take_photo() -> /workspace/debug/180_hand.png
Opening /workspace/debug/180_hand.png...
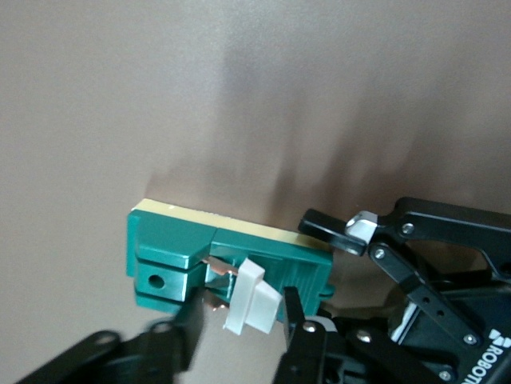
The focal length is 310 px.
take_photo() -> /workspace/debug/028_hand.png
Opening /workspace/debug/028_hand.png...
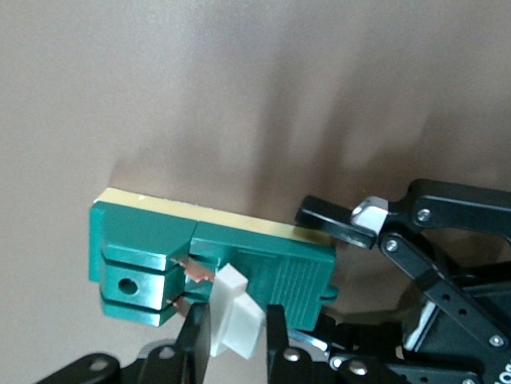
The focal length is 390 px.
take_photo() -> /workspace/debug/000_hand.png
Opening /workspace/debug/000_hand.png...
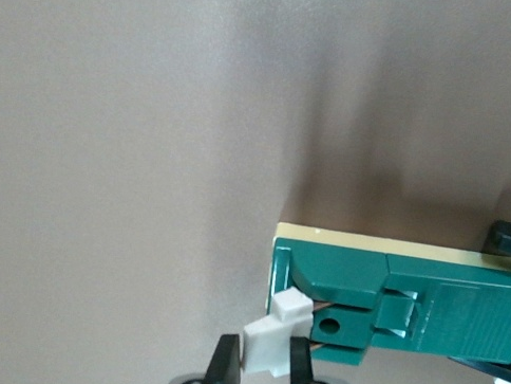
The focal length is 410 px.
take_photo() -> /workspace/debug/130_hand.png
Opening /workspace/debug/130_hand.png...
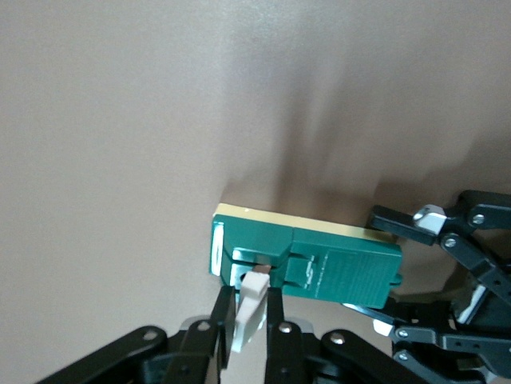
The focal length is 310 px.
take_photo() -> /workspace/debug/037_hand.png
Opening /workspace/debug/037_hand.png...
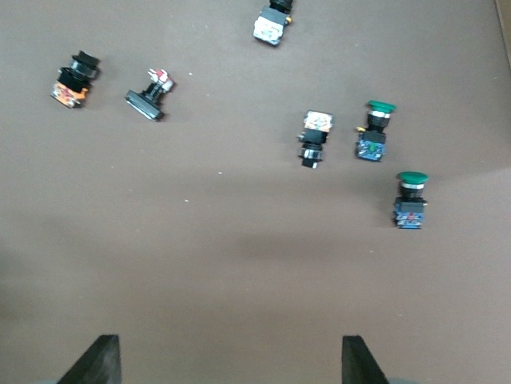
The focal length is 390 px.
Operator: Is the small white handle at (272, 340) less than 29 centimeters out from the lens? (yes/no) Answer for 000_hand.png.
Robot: Yes.
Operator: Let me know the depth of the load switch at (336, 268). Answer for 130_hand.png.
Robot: 18.7 centimeters.
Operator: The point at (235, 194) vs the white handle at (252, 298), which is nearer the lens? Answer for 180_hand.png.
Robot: The white handle at (252, 298) is closest.
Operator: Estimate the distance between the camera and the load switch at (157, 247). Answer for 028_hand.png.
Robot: Roughly 16.3 centimeters from the viewpoint.
